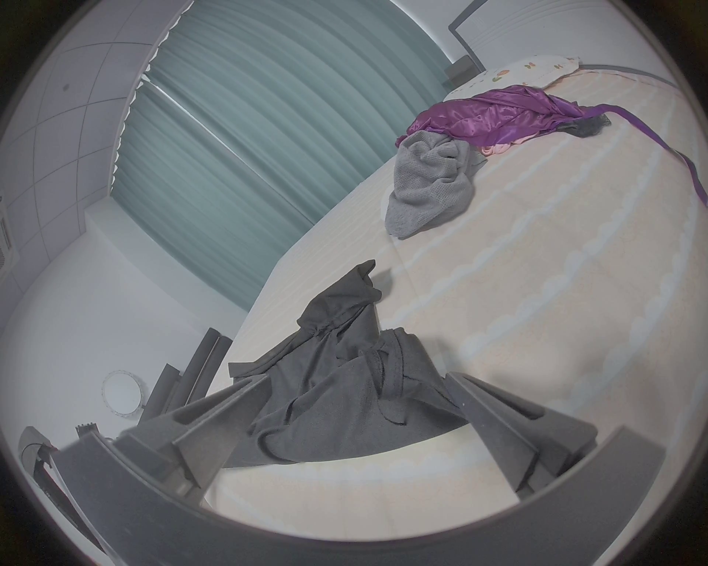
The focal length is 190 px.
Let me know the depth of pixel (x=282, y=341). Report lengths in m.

~0.400 metres

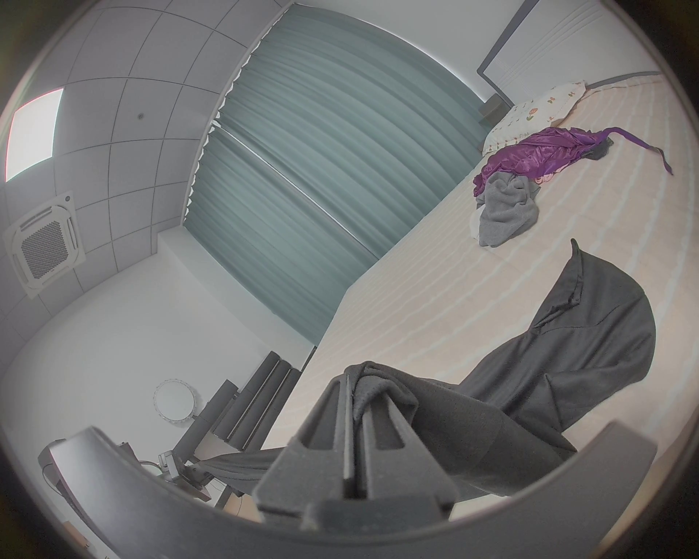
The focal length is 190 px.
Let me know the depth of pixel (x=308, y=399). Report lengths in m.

~0.626 metres

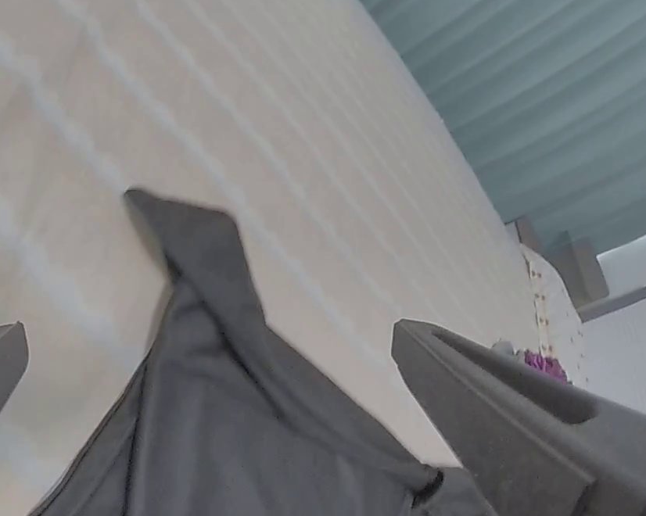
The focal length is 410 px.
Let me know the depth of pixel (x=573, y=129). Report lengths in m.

~1.468 metres

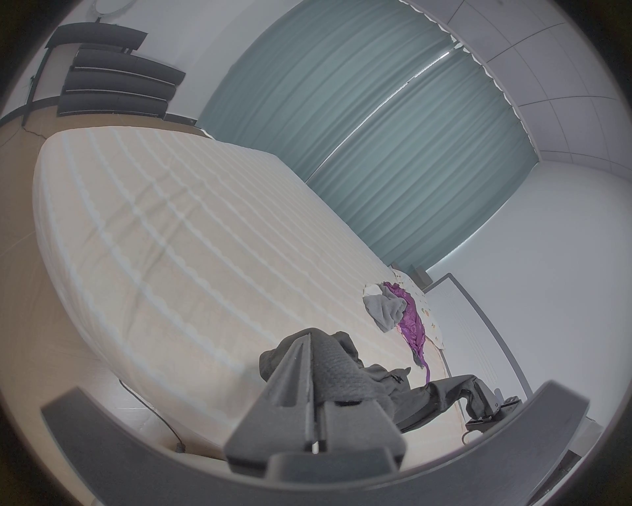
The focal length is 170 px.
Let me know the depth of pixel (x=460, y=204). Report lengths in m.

~1.445 metres

